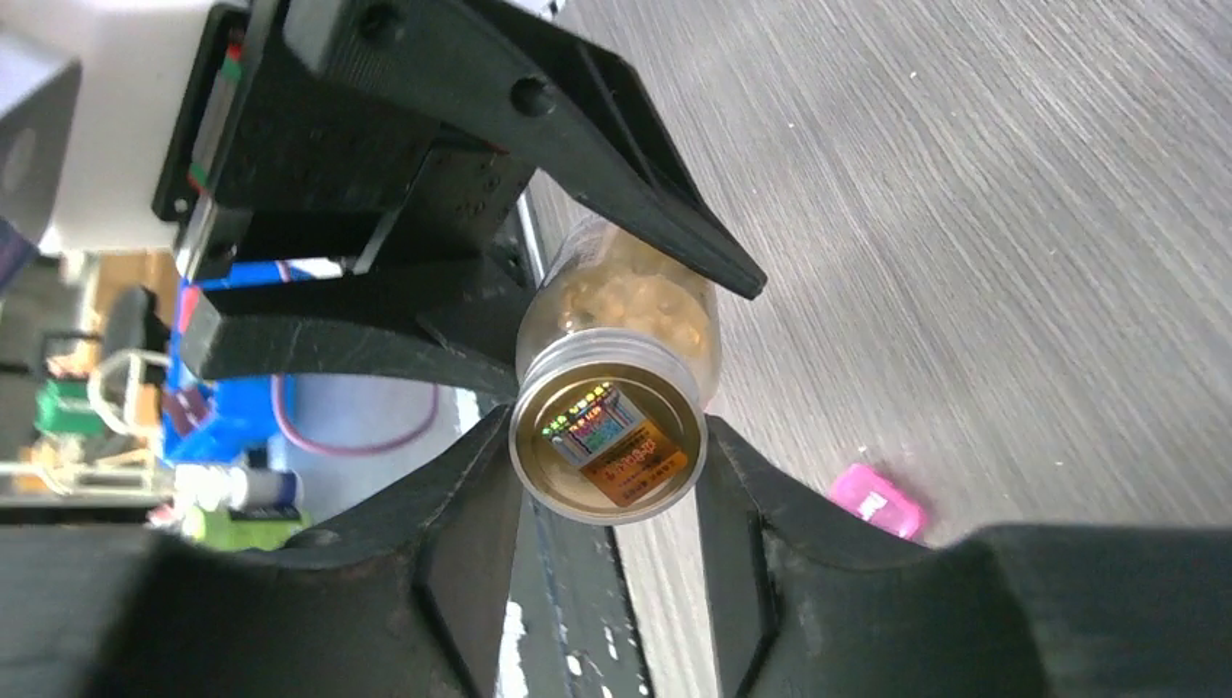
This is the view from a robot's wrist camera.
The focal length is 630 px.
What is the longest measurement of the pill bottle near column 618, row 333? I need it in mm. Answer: 68
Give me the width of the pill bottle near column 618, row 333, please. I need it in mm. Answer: 47
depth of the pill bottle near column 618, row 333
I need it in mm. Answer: 128
